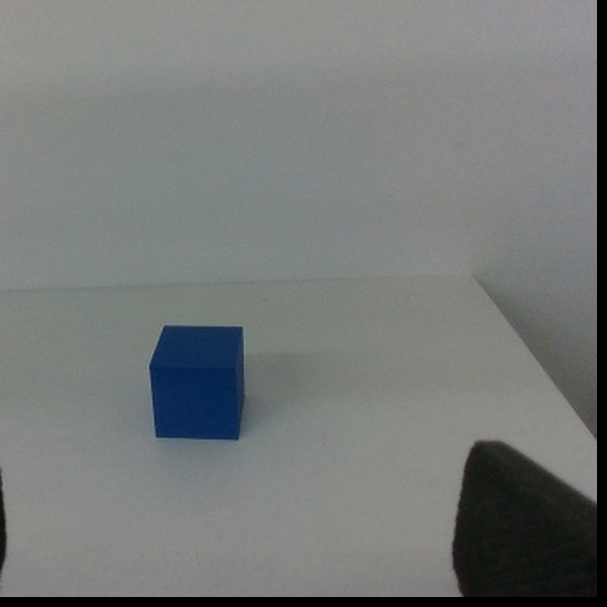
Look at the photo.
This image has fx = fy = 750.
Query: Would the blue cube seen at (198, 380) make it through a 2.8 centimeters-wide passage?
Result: No.
